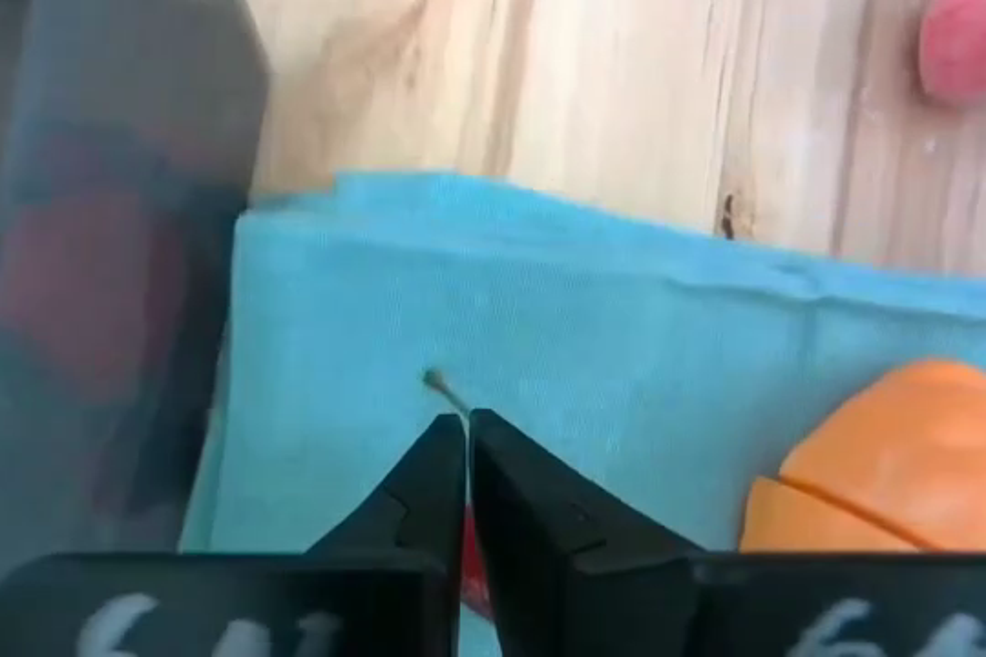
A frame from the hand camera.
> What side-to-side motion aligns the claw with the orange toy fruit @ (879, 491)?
6.8 cm right
